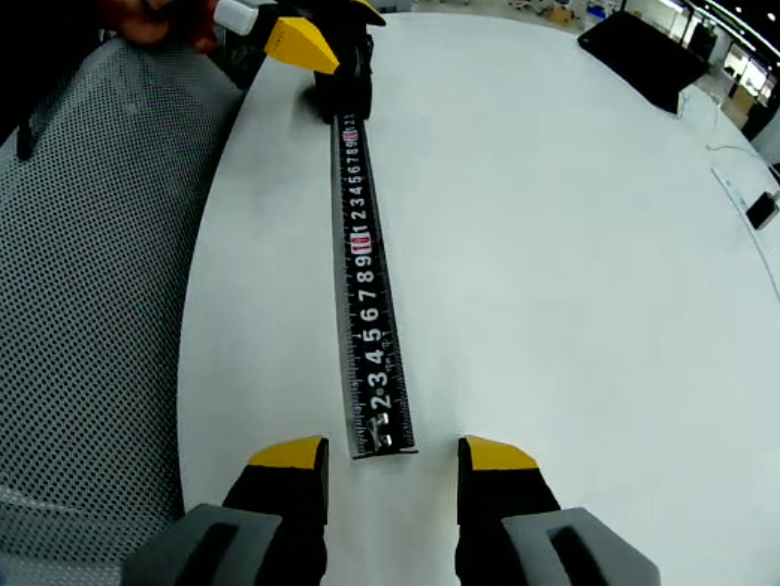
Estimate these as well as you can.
the tape measure @ x=375, y=387 physical width - 2.6 centimeters
